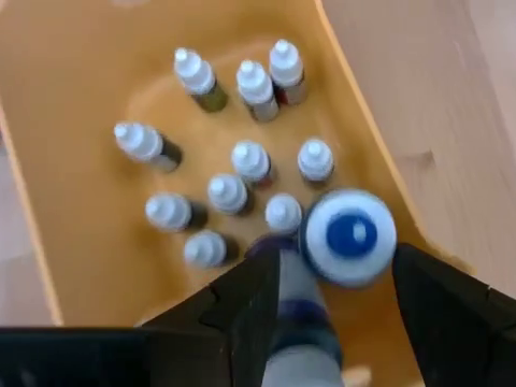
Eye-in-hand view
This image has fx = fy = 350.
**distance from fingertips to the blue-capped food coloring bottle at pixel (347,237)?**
1.1 centimetres

